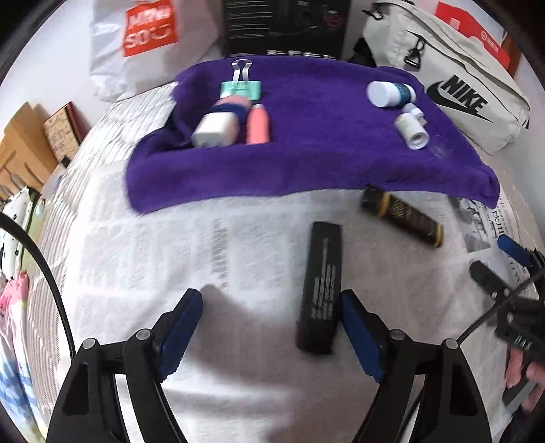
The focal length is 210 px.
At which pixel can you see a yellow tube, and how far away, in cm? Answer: This photo doesn't show any yellow tube.
Answer this for the image: pixel column 319, row 168 closer to the camera than the green binder clip? Answer: yes
Looking at this photo, what's the depth of the long black tube at column 320, row 286? Answer: approx. 10.8 centimeters
